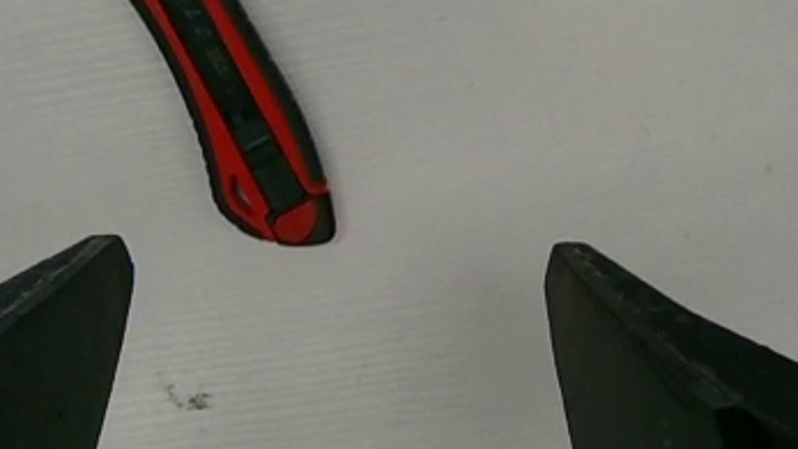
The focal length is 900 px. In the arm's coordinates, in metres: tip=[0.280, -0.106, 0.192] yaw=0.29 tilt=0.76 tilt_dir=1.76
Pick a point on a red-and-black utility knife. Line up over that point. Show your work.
Red-and-black utility knife: pixel (270, 187)
Spot straight below the gripper: (312, 146)
Error right in the picture ≈ -0.015 m
Error up in the picture ≈ -0.014 m
Picture right, in the arm's axes = (cos(yaw), sin(yaw)) = (cos(0.29), sin(0.29)) = (0.958, 0.286)
Picture up, in the arm's axes = (-sin(yaw), cos(yaw)) = (-0.286, 0.958)
Move = error right * picture right + error up * picture up = -0.015 * (0.958, 0.286) + (-0.014) * (-0.286, 0.958) = (-0.010, -0.018) m
Goal = tip + move = (0.280, -0.106) + (-0.010, -0.018) = (0.270, -0.124) m
Length of the move = sqrt((-0.010)^2 + (-0.018)^2) = 0.021 m
Lined up before moving (within 0.02 m)? 0.021 >= 0.02, so no
